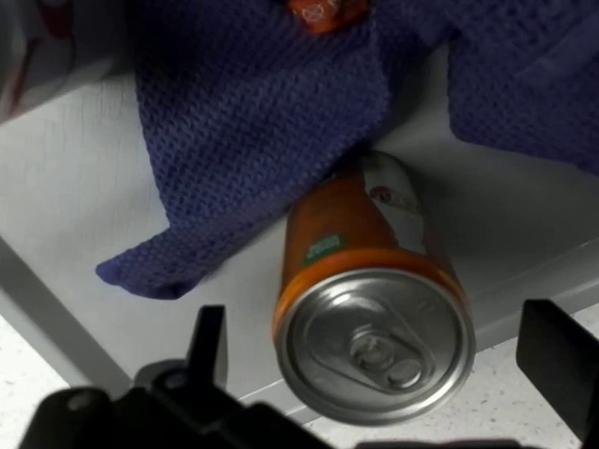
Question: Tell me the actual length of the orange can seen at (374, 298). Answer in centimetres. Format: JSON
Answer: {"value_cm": 8.2}

